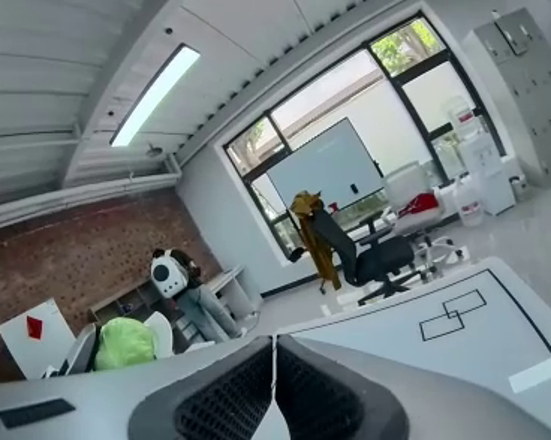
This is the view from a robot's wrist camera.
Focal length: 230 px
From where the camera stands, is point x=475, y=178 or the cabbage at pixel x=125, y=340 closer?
Looking at point x=475, y=178 and the cabbage at pixel x=125, y=340, what sits nearer the lens is the cabbage at pixel x=125, y=340.

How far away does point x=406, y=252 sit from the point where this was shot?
Point x=406, y=252 is at a depth of 153 centimetres.

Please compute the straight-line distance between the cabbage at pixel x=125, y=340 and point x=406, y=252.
The vector from the cabbage at pixel x=125, y=340 to point x=406, y=252 has a length of 175 centimetres.

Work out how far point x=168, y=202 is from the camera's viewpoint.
From where the picture was taken, point x=168, y=202 is about 359 centimetres away.

